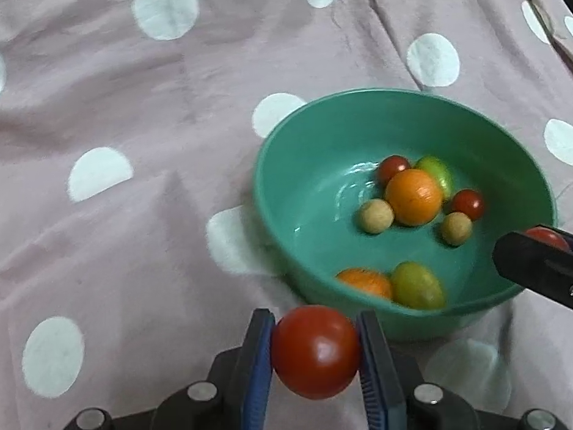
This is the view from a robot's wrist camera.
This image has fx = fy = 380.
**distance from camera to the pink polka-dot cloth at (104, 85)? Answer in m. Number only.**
0.297

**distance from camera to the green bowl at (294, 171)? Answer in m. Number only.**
0.283

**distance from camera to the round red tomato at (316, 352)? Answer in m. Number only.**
0.101

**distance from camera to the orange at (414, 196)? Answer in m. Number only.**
0.276

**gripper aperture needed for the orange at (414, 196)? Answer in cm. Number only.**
4.2

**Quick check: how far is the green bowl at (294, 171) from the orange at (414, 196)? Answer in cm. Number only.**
9.3

